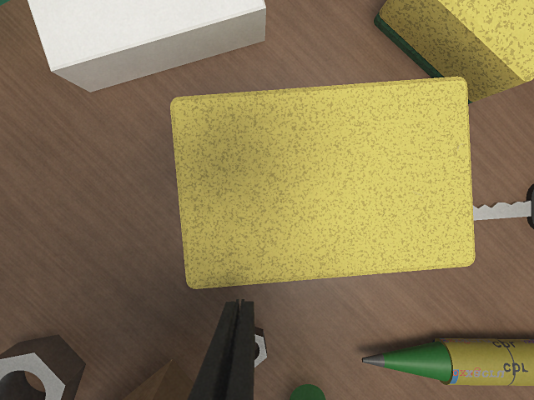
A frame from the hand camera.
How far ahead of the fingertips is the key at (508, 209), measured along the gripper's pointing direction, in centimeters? 6
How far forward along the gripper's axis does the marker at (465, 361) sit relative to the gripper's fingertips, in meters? 0.04
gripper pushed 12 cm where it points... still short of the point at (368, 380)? no
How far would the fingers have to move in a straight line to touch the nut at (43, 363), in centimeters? 10
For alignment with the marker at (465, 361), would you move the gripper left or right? right
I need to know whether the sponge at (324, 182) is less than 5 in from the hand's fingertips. yes
